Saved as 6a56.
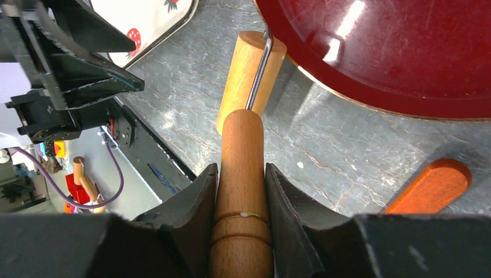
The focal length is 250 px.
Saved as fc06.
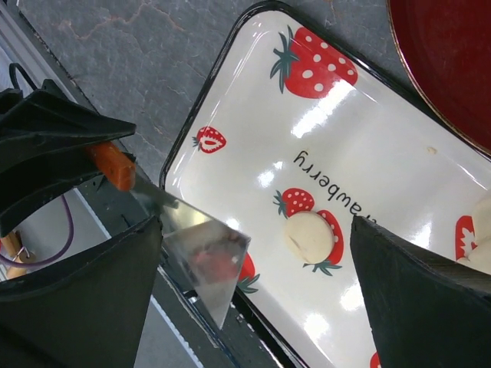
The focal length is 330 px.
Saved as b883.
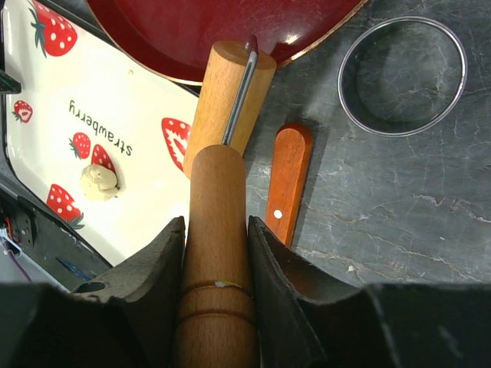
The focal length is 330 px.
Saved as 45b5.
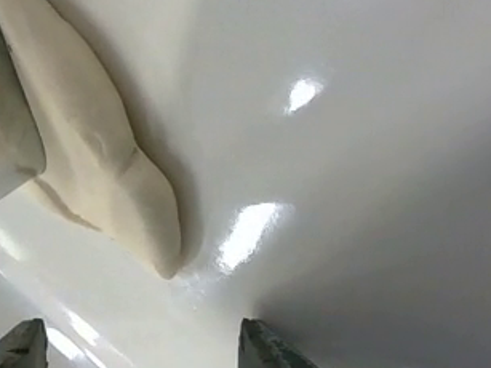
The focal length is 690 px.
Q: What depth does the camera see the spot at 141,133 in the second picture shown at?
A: Roughly 44.6 cm
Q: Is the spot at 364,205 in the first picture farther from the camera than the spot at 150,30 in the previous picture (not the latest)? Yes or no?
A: No
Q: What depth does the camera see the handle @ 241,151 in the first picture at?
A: Roughly 14.0 cm
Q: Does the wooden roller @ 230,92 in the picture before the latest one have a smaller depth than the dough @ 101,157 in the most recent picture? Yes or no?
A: No
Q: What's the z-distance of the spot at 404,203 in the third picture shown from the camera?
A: Roughly 23.0 cm
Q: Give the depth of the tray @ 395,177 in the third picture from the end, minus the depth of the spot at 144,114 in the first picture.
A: -17.6 cm
